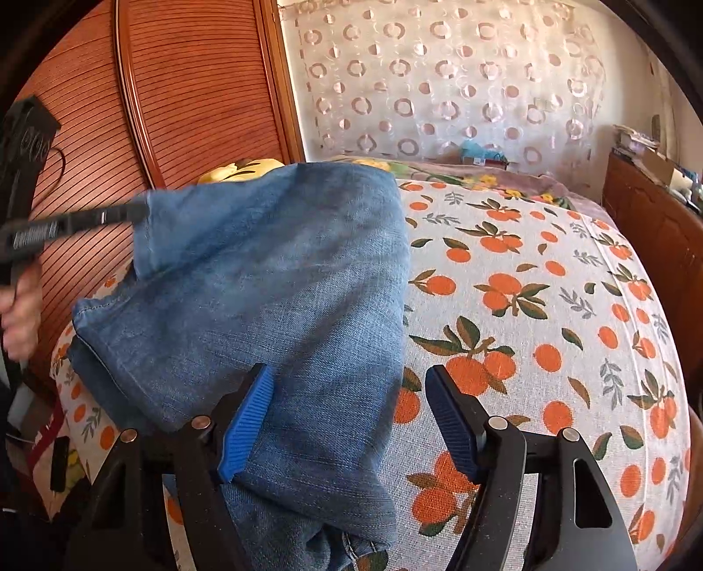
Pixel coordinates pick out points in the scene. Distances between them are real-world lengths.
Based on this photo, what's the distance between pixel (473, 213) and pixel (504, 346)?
185 millimeters

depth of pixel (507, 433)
67 millimeters

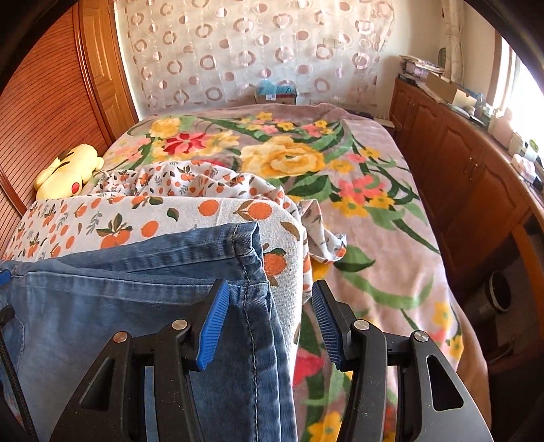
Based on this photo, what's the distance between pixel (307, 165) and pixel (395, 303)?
509 millimeters

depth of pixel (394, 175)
670 millimeters

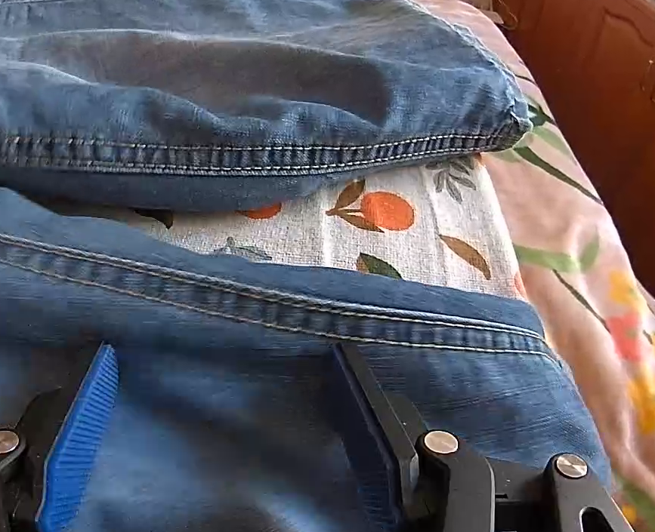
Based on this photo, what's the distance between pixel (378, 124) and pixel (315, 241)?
50 millimeters

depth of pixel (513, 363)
121 millimeters

